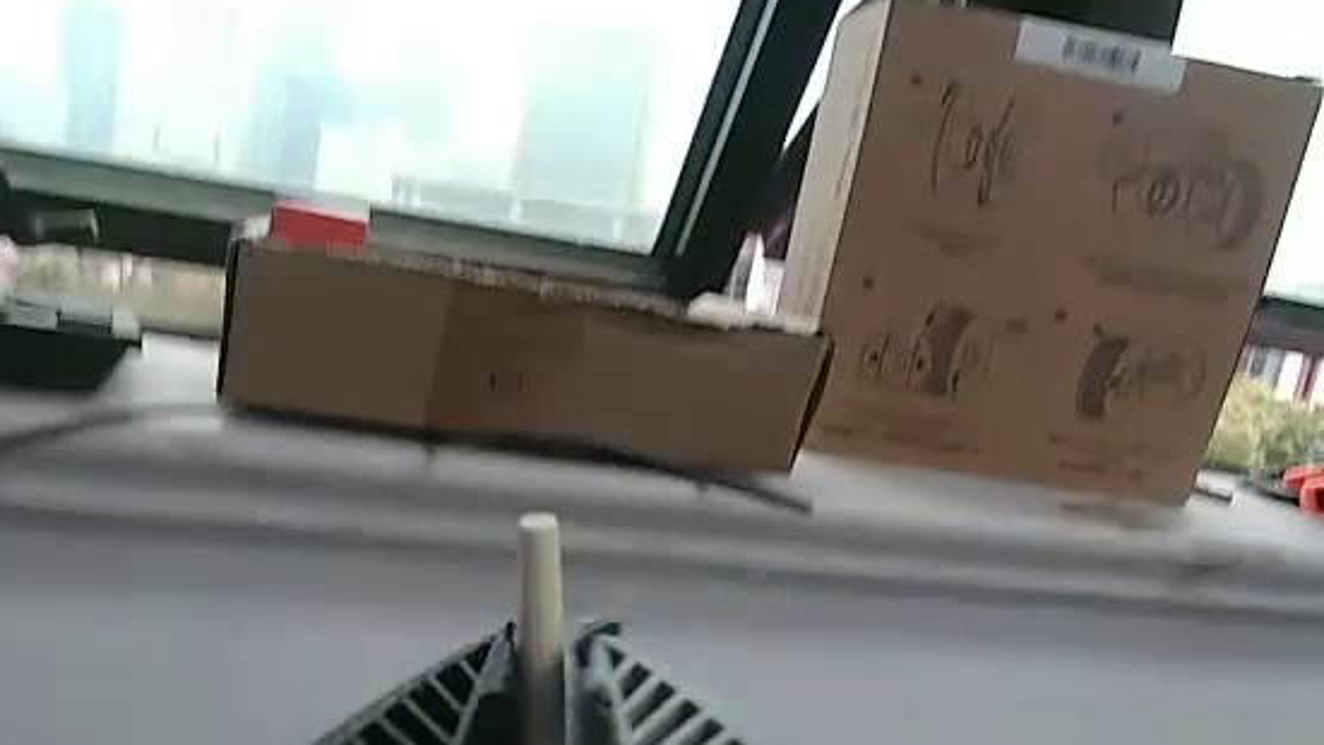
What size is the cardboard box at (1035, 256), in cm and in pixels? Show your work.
Actual size: about 19.2 cm
Edges: (798, 202), (1252, 307)
Size in pixels = sqrt((1252 - 798)^2 + (307 - 202)^2) = 466 px
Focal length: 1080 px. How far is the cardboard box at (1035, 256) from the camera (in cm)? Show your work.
Distance from the camera = focal length * actual size / size in pixels = 1080 * 19.2 / 466 = 44.5 cm
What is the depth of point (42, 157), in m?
0.663
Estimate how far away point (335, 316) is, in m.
0.320
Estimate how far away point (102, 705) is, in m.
0.357
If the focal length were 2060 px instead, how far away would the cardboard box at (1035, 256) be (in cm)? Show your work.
Distance from the camera = focal length * actual size / size in pixels = 2060 * 19.2 / 466 = 84.9 cm
